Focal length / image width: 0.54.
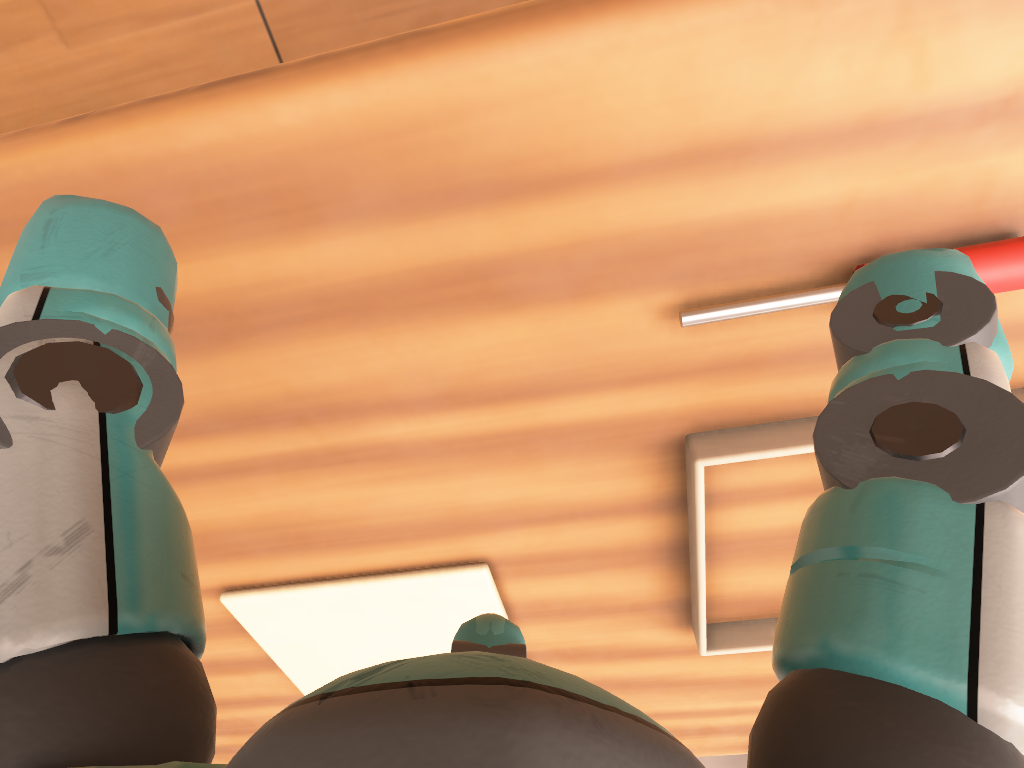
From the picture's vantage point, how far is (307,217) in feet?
0.71

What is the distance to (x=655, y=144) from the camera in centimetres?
19.9

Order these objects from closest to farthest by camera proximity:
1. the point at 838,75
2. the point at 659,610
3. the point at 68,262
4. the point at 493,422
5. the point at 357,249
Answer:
the point at 68,262
the point at 838,75
the point at 357,249
the point at 493,422
the point at 659,610

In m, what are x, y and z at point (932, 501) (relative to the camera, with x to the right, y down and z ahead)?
(0.046, 0.013, 0.061)

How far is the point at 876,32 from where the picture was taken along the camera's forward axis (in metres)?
0.18

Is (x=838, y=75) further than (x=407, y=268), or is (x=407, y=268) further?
(x=407, y=268)

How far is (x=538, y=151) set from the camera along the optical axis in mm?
202

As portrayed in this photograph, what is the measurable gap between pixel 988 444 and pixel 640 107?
0.16 metres

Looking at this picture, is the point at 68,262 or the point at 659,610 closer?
the point at 68,262

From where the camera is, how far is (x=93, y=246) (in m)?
0.08

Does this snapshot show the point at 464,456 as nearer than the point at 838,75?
No

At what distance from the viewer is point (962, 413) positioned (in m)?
0.07

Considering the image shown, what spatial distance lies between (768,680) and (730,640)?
0.09 meters

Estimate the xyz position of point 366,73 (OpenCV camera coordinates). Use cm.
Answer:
(-5.0, -10.6, 19.1)

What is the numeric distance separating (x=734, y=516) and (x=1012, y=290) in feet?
0.54

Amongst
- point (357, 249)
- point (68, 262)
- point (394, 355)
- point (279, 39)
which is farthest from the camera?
point (279, 39)

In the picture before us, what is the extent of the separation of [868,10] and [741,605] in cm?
32.5

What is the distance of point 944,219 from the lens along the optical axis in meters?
0.21

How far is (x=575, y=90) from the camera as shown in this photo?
19.0cm

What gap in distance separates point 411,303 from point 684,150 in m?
0.12

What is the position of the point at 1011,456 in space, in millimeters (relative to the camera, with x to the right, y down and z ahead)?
(55, 8, 62)

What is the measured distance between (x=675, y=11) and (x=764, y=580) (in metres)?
0.31

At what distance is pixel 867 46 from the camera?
0.18m
